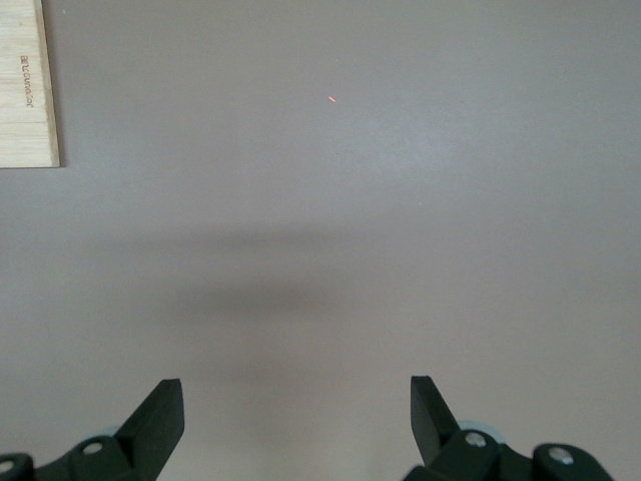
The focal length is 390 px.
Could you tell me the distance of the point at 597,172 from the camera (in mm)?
544

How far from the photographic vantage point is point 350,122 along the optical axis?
0.552m

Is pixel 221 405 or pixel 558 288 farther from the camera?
pixel 221 405

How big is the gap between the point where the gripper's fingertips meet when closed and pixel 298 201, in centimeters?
42.6

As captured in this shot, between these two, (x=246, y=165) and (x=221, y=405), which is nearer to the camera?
(x=246, y=165)

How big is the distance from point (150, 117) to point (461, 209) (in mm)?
473

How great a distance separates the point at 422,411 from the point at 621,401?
65.3 centimetres

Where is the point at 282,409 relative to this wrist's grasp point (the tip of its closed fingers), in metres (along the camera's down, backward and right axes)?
(0.210, -0.458, -0.054)

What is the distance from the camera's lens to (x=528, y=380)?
1.948 feet

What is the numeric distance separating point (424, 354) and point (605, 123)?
0.417 meters

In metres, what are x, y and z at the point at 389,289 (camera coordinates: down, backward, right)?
(0.071, -0.584, 0.100)

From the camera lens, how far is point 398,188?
562 millimetres

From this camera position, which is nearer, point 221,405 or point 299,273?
point 299,273

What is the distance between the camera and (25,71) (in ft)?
1.791

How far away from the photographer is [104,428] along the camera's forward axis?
0.641 metres

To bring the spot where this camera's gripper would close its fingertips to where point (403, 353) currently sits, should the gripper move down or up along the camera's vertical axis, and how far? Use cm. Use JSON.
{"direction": "down", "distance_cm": 11.2}

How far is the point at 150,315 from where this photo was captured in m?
0.610

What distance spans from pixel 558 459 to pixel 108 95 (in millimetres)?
656

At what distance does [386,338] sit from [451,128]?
12.72 inches

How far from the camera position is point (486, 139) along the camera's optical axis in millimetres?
546

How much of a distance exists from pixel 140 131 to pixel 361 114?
324 millimetres

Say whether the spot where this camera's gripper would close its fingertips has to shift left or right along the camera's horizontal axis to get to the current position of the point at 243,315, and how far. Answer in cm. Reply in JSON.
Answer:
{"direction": "left", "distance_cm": 11.2}

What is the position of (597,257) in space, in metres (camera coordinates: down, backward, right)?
(0.022, -0.561, 0.401)

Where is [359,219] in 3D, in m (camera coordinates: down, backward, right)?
(-0.033, -0.572, 0.053)

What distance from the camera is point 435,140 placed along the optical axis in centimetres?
54.9
